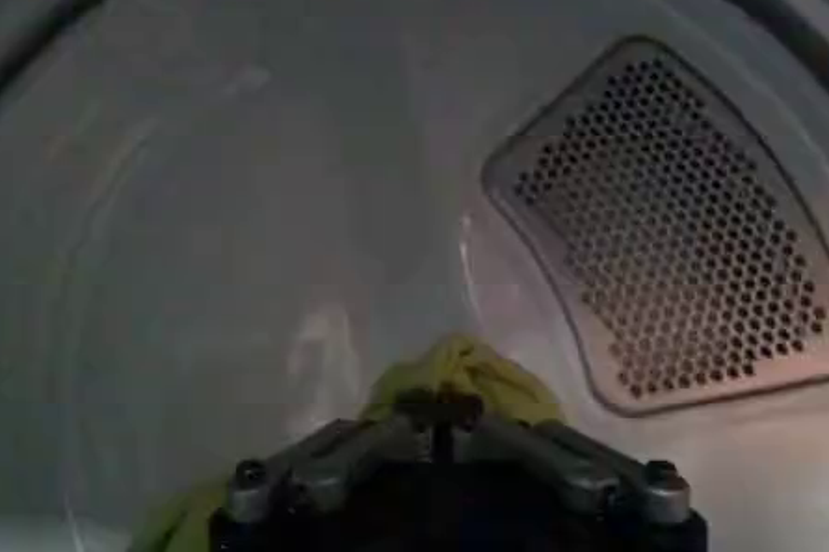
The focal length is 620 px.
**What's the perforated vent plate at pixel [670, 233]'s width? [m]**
Just about 0.16 m.

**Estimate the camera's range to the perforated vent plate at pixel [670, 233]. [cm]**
Approximately 38 cm.

